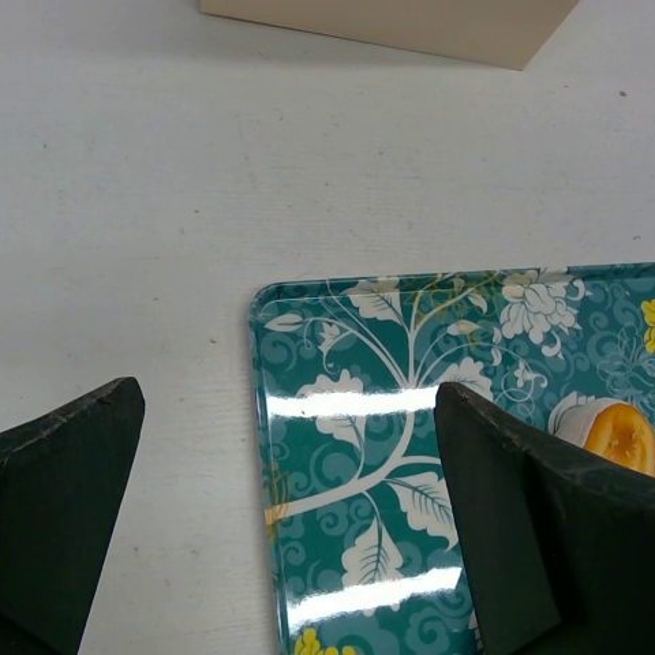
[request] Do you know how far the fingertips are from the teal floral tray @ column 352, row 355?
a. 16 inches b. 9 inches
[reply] b. 9 inches
